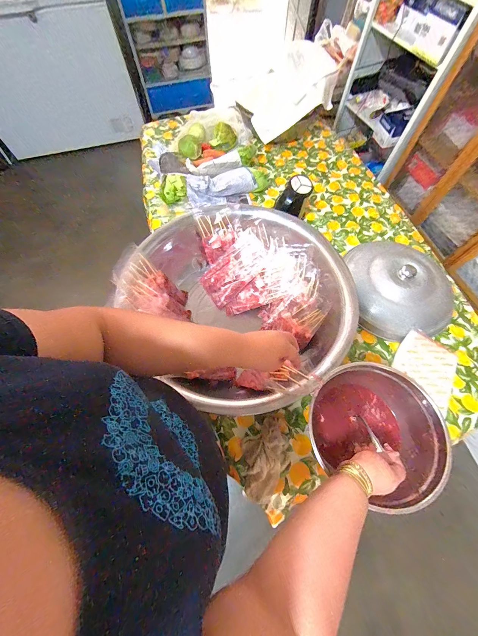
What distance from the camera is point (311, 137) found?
1086mm

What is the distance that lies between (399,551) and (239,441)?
1145 mm

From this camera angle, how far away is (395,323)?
721 millimetres

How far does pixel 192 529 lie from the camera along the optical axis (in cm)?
19.4

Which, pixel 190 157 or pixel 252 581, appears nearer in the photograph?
pixel 252 581

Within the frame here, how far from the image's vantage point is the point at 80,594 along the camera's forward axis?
149 mm

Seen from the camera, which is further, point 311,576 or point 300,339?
point 300,339

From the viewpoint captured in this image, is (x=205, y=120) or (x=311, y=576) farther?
(x=205, y=120)

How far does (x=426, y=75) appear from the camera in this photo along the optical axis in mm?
1143

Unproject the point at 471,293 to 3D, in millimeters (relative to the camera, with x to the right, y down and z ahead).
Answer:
(980, -101, 1047)

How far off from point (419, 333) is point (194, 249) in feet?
2.328

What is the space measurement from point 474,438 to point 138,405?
1686mm

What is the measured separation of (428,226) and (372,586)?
1.630 m

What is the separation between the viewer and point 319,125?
1.115 meters

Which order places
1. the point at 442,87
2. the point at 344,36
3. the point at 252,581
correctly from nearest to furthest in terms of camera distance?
the point at 252,581 < the point at 442,87 < the point at 344,36

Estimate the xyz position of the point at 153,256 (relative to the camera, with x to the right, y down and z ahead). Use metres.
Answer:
(-0.248, -0.180, 0.723)

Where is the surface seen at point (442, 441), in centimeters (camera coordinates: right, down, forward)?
(40.1, 24.4, 49.2)

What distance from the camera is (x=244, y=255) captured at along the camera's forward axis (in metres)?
0.760

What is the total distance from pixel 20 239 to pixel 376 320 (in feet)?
6.435

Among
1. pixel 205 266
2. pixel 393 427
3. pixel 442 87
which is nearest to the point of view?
pixel 393 427

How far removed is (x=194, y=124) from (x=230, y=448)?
4.107 ft

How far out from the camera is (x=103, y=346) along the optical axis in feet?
1.133

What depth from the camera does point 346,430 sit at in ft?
1.918
